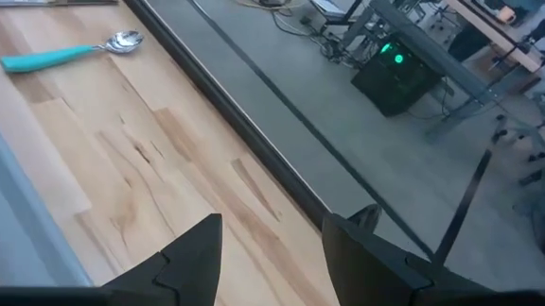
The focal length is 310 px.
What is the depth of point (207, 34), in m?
2.218
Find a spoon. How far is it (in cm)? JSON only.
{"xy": [121, 43], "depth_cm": 45.0}
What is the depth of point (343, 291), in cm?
8.9
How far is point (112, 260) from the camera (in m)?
0.297
